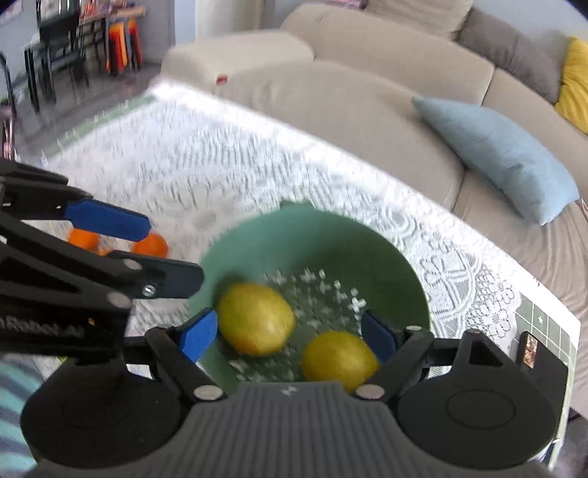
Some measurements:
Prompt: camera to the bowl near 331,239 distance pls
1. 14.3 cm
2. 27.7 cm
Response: 2

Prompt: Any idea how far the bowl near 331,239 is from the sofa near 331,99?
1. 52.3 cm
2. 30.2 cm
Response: 1

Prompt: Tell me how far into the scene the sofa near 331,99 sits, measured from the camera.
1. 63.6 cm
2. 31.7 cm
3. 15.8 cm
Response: 1

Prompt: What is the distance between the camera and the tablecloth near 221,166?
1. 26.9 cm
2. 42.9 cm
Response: 2

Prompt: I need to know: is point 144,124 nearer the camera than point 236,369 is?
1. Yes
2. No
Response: 2

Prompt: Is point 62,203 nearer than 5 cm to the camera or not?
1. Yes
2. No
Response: 2

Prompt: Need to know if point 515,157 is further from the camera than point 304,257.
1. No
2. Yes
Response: 2

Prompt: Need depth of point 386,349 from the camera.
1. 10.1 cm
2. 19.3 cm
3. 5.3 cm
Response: 1

